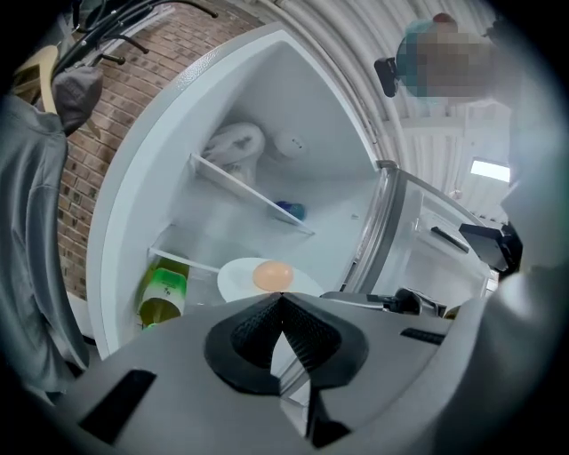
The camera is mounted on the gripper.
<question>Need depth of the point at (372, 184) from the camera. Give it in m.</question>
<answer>0.353 meters</answer>
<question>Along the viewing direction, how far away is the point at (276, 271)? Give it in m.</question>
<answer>0.170 meters</answer>
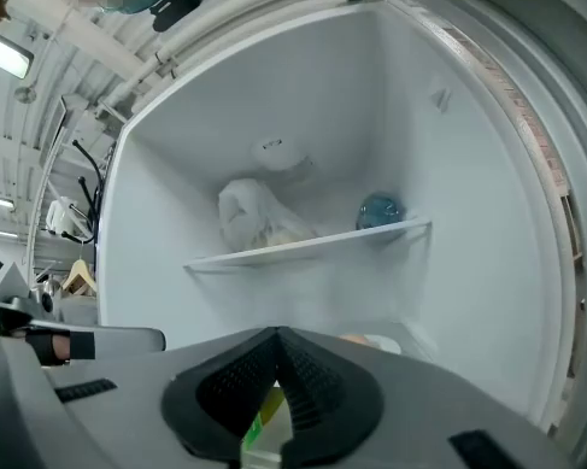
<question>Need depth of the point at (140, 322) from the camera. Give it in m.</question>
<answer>0.198 meters</answer>
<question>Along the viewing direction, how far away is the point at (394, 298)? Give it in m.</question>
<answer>0.423 meters</answer>
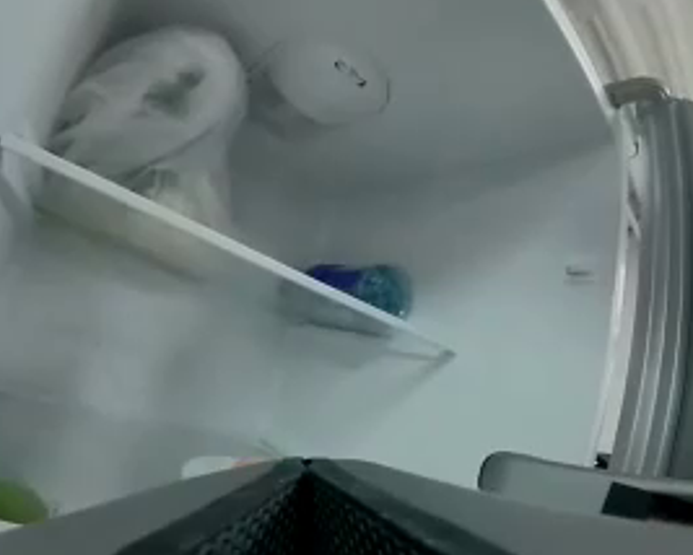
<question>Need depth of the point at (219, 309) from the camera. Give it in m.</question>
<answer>0.513 meters</answer>
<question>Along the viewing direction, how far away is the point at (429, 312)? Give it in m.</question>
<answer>0.429 meters</answer>
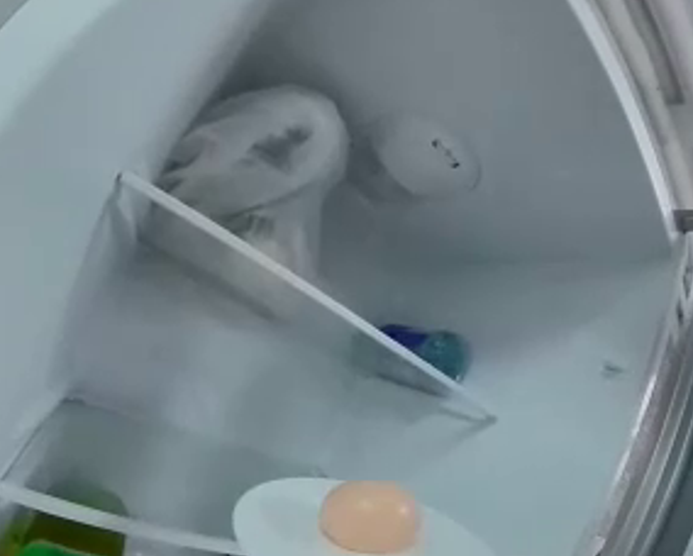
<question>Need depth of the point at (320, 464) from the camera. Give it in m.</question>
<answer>0.556 meters</answer>
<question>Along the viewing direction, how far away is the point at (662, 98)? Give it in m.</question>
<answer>0.242 meters</answer>
